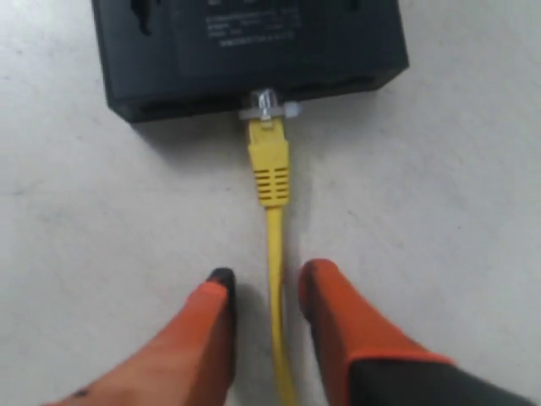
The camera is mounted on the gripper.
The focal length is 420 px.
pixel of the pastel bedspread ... pastel bedspread not visible
